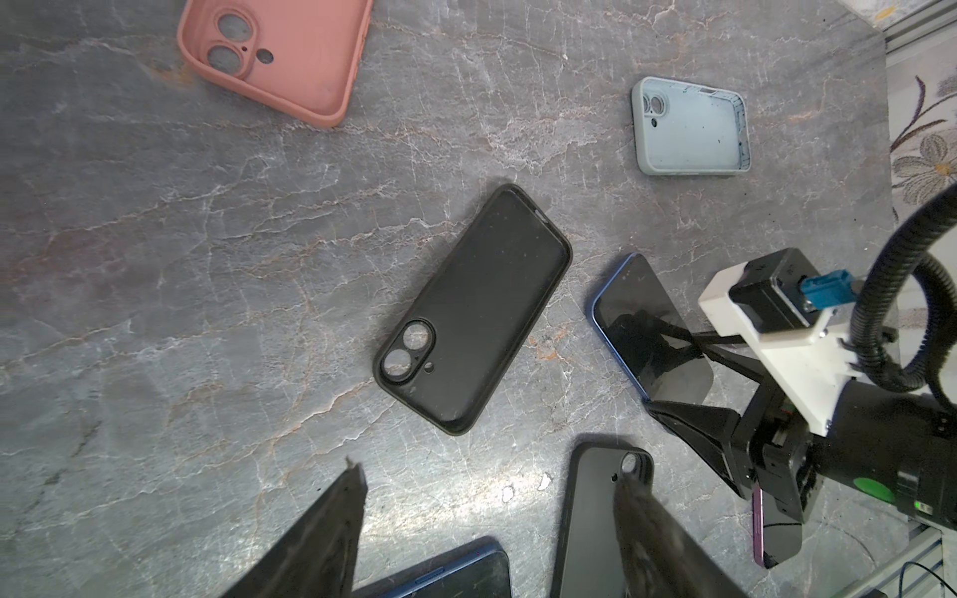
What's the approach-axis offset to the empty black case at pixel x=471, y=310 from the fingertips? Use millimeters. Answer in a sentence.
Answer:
The remaining forward travel before the fingers are even with the empty black case is 132 mm.
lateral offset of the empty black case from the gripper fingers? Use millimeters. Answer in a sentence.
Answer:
To be in line with the empty black case, the fingertips should slide 9 mm left.
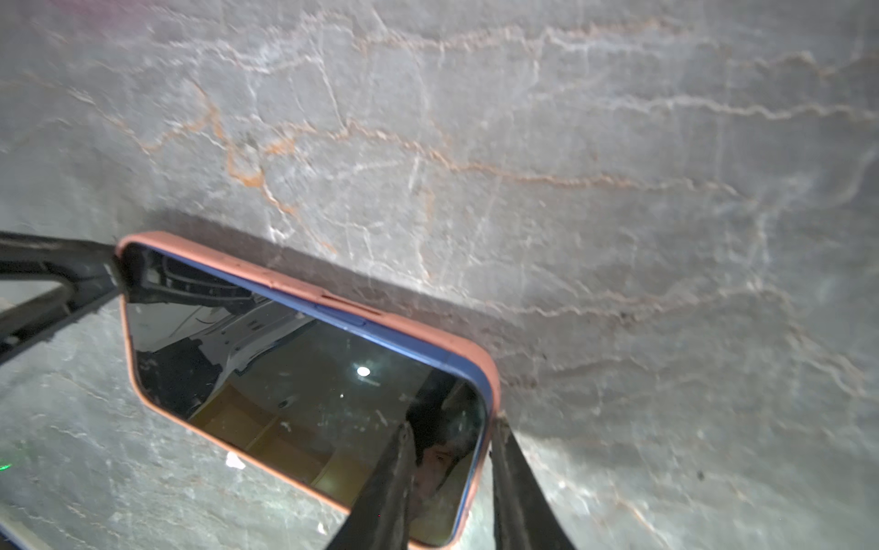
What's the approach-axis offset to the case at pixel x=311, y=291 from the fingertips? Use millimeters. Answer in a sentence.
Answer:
The remaining forward travel before the fingers are even with the case at pixel x=311, y=291 is 29 mm.
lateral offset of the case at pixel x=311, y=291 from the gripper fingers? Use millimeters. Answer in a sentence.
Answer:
To be in line with the case at pixel x=311, y=291, the fingertips should slide 46 mm left.
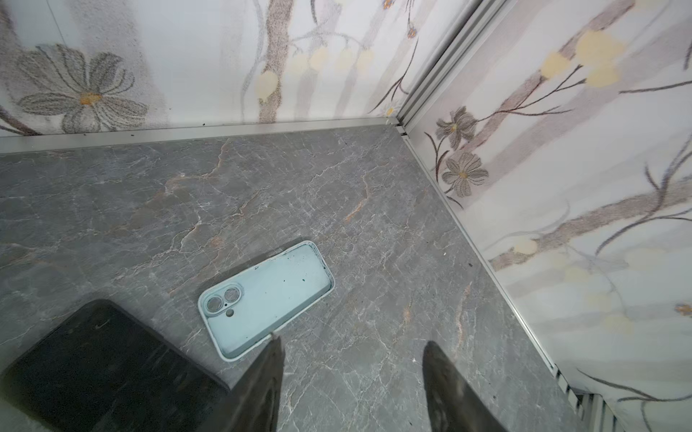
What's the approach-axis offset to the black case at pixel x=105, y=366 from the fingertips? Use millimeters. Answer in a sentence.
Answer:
The remaining forward travel before the fingers are even with the black case at pixel x=105, y=366 is 67 mm.
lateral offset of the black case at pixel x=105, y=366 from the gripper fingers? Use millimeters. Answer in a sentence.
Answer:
To be in line with the black case at pixel x=105, y=366, the fingertips should slide 205 mm left.
